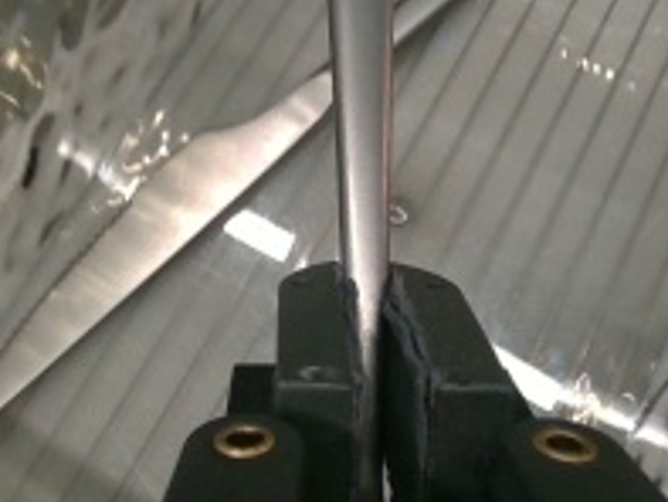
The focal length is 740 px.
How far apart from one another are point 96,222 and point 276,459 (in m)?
0.13

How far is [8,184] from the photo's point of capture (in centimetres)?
15.4

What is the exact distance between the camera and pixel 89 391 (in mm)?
174

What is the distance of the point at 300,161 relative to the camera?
0.20 meters

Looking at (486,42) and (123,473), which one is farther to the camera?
(486,42)

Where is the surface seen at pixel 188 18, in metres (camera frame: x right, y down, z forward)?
(-0.039, -0.063, 0.198)

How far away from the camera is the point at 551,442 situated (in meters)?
0.07

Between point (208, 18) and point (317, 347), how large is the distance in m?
0.15

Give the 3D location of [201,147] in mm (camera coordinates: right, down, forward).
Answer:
(-35, -27, 193)

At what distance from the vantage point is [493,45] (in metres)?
0.21

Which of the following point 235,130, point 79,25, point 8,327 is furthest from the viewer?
point 235,130

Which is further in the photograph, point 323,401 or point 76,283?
point 76,283

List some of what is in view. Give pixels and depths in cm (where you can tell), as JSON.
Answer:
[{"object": "slim metal utensil", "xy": [357, 66]}, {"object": "table knife", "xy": [167, 211], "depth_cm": 18.7}]

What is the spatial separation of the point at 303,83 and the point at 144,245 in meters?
0.06

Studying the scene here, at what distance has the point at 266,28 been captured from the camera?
20.7 centimetres

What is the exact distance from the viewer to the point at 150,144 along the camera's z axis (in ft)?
0.64

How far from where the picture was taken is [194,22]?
0.665 feet

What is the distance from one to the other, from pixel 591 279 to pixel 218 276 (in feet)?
0.31
